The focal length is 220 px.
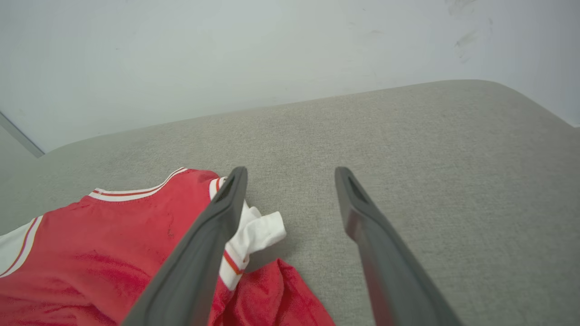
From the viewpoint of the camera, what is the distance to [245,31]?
1.711 feet

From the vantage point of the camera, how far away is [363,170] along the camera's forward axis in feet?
0.85

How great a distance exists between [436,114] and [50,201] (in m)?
0.62

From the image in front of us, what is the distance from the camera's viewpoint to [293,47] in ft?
1.76

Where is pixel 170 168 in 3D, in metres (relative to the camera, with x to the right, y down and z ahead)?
(-0.181, 0.013, 0.338)

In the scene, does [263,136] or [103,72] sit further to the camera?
[103,72]

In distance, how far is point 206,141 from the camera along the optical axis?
0.38 metres

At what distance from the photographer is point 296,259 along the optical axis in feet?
0.65

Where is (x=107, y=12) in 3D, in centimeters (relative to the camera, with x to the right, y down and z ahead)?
(-43.8, -35.7, 51.1)

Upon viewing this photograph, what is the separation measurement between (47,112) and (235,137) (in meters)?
0.81

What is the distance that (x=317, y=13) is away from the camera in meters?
0.49

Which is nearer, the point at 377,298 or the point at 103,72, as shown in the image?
the point at 377,298

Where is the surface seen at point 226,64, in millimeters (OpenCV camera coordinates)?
(-162, -249, 572)

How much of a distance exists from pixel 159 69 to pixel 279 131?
1.500ft

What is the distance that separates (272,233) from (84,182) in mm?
376

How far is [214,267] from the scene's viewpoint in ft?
0.23

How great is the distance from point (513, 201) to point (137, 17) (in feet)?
2.49

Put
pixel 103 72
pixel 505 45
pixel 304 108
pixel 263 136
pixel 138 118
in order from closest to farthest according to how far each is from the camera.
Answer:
pixel 263 136 < pixel 304 108 < pixel 505 45 < pixel 103 72 < pixel 138 118

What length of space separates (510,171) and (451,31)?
1.396 ft

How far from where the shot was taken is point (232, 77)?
0.59m

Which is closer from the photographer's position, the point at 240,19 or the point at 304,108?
the point at 304,108

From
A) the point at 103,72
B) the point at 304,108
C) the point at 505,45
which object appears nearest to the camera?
the point at 304,108

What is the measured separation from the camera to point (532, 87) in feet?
1.77
